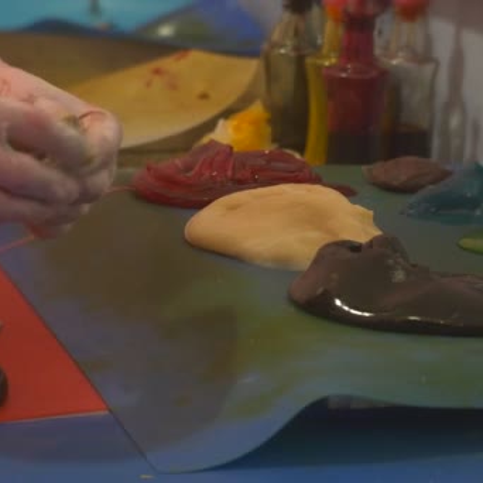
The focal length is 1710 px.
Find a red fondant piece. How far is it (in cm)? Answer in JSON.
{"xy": [221, 174], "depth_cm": 131.8}
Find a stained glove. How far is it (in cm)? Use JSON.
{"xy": [38, 96], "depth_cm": 108.1}
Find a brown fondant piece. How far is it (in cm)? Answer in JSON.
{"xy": [401, 294], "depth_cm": 107.1}
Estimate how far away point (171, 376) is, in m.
1.057
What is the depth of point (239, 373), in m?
1.040
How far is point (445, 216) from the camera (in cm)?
128.8
